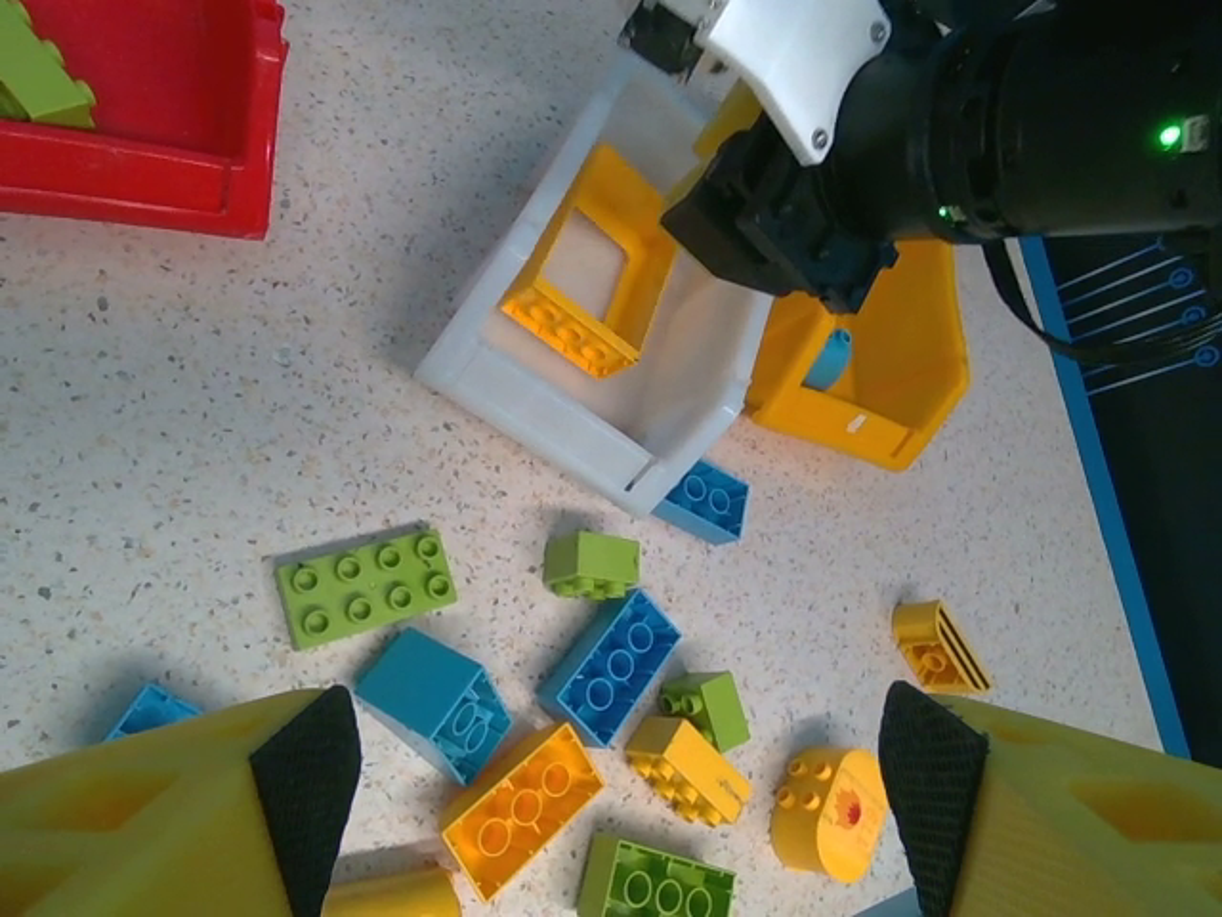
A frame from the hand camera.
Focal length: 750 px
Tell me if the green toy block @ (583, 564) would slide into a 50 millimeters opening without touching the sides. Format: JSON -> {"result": true}
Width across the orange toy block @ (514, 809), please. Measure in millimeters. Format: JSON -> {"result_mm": 35}
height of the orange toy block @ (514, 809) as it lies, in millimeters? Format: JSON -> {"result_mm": 22}
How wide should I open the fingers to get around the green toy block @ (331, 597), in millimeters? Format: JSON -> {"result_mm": 30}
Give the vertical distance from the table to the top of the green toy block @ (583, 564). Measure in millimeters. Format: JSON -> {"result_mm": 32}
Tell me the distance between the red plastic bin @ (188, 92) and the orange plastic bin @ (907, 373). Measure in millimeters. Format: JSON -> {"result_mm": 403}
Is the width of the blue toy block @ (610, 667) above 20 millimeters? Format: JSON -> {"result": true}
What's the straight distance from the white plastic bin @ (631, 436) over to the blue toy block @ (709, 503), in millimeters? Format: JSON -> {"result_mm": 51}
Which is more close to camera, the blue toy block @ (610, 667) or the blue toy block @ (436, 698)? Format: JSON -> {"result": "blue toy block @ (436, 698)"}
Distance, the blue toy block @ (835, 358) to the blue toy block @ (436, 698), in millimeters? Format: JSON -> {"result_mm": 307}
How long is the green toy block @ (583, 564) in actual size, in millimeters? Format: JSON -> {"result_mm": 42}
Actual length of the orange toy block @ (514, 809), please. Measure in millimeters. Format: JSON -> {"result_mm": 62}
